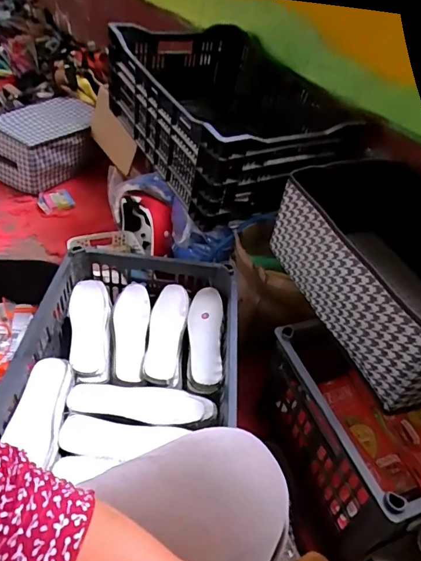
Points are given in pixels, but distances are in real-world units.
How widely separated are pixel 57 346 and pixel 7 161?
2.909ft

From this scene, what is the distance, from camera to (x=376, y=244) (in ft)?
3.22

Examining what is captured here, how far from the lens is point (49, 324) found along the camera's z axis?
767 mm

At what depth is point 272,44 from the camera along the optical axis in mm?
1200

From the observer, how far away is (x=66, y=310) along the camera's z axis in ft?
2.79

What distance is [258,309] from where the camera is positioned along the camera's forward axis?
93.4 cm

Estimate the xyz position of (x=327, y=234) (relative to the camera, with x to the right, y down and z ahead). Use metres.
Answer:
(0.195, -0.076, 0.704)

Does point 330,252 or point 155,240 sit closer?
point 330,252

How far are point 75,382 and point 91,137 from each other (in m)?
1.07

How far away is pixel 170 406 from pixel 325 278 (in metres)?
0.34

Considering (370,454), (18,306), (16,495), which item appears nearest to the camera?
(16,495)

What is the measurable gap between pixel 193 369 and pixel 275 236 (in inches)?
12.18

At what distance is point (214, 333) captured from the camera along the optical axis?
817mm

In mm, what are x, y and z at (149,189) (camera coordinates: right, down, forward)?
(-167, -252, 1173)

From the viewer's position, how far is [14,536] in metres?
0.27

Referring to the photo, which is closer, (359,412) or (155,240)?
(359,412)

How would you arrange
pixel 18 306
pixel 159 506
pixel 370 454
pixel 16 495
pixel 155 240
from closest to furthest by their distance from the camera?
pixel 16 495
pixel 159 506
pixel 370 454
pixel 18 306
pixel 155 240

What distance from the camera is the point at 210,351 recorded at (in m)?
0.79

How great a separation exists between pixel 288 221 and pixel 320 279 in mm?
135

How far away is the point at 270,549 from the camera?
1.210 feet

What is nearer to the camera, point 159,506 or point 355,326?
point 159,506

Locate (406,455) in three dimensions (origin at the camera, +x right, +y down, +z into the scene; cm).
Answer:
(37.3, 33.3, 81.0)

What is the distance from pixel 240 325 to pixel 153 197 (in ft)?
1.46
